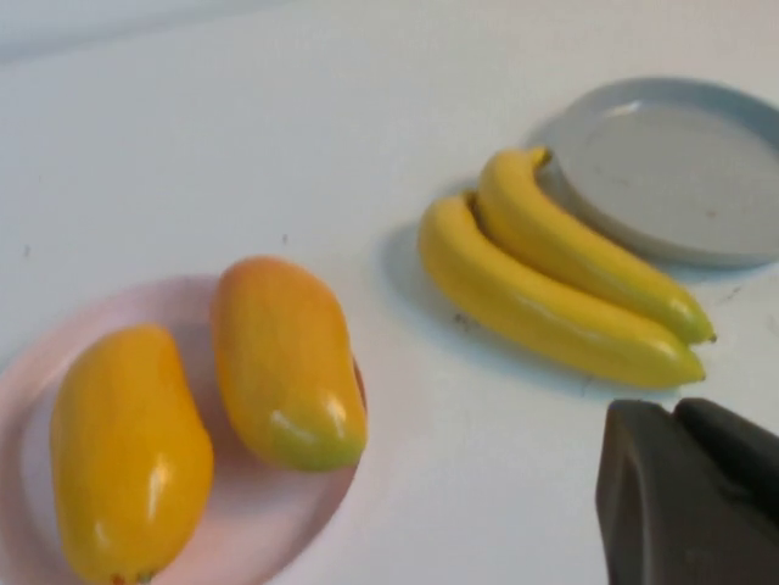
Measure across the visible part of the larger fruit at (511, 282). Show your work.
Real size ~ 15.9 cm
Opposite edges: (421, 219), (660, 387)
Apparent size = sqrt((660 - 421)**2 + (387 - 219)**2) = 292 px
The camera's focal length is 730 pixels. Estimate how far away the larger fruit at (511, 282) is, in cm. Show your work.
Depth = focal length * real size / apparent size = 730 * 15.9 / 292 = 39.8 cm
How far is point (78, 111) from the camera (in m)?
0.56
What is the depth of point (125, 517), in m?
0.28
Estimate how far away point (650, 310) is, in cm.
38.3
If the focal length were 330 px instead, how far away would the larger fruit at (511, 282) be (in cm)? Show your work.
Depth = focal length * real size / apparent size = 330 * 15.9 / 292 = 18.0 cm
